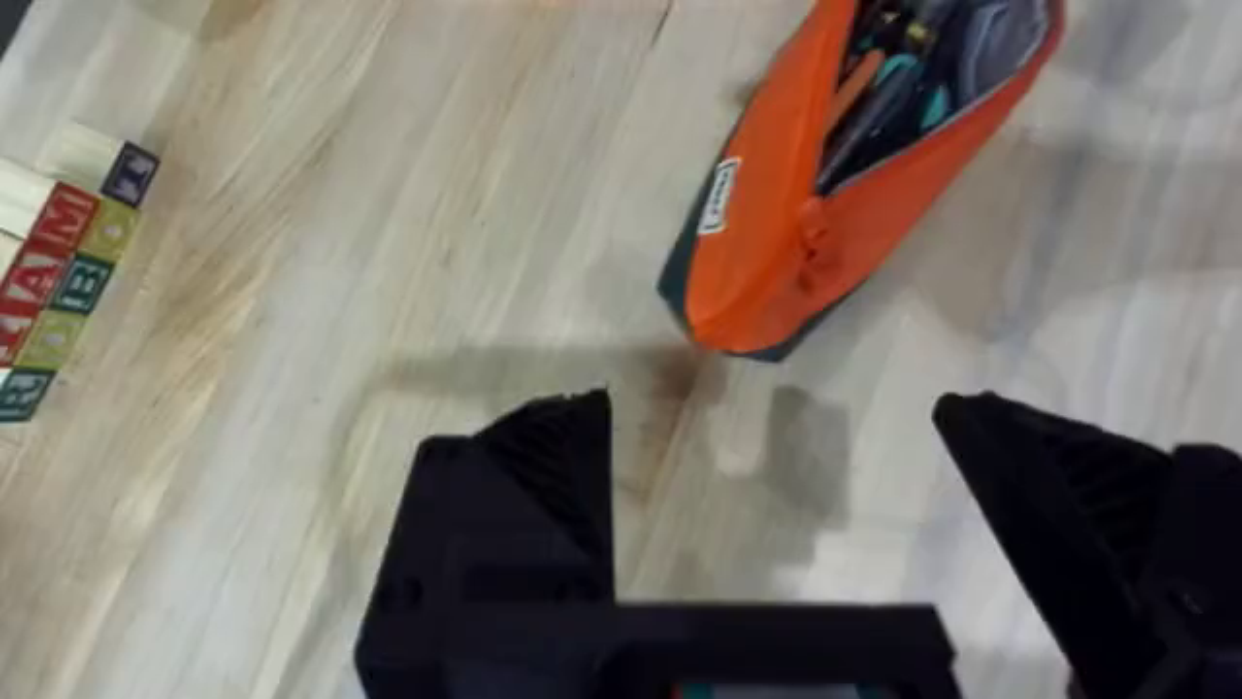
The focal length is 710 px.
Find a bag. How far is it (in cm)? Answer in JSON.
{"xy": [779, 214], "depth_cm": 28.9}
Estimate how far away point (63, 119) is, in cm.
37.5
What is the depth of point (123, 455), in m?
0.359
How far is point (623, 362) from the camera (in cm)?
37.3
